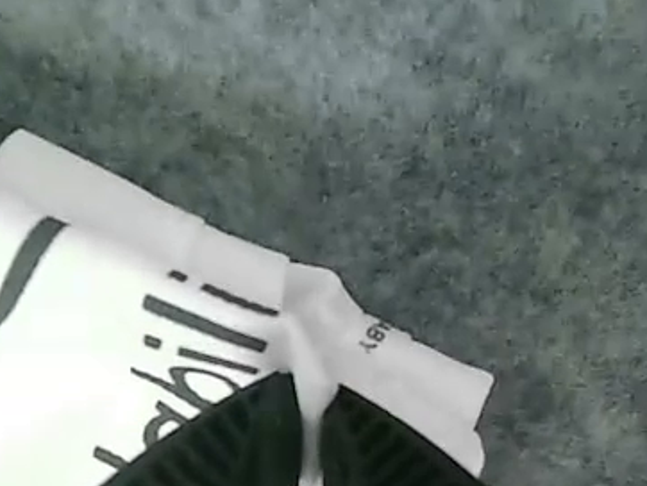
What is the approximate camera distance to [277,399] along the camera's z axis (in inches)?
5.02

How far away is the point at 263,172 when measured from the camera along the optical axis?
16.3cm

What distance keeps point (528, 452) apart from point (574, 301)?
37 millimetres

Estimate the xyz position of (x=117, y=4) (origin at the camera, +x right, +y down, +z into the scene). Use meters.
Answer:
(-0.039, -0.045, 0.154)

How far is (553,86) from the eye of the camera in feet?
0.522

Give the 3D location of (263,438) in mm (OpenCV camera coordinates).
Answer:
(-9, 29, 118)

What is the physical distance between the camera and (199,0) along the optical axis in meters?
0.154

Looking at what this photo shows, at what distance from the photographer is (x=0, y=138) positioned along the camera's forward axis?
0.156 meters

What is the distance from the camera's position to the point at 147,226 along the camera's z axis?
152 mm

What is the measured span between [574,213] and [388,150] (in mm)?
41

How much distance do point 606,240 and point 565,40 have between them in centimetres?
4.2

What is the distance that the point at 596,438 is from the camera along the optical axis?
0.596 ft

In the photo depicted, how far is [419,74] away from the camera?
0.158 meters

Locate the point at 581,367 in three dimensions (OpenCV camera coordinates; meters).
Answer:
(0.057, 0.027, 0.177)

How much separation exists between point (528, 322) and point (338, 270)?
4.3cm

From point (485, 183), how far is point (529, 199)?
1.0cm

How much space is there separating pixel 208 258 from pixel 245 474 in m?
0.050

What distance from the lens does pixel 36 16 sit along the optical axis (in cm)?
15.5
